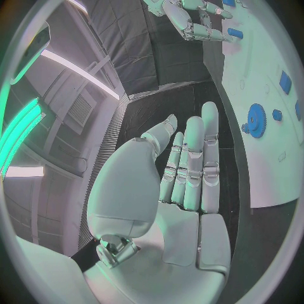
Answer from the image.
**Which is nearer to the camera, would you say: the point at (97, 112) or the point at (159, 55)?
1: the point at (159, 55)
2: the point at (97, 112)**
1: the point at (159, 55)

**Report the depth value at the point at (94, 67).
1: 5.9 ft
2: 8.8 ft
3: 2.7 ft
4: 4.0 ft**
4: 4.0 ft

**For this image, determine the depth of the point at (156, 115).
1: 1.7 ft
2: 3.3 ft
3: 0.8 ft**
2: 3.3 ft

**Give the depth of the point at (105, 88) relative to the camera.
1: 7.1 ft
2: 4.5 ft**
2: 4.5 ft

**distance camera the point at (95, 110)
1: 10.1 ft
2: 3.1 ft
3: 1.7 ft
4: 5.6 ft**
4: 5.6 ft

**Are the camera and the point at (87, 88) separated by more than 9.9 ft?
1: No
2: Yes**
1: No

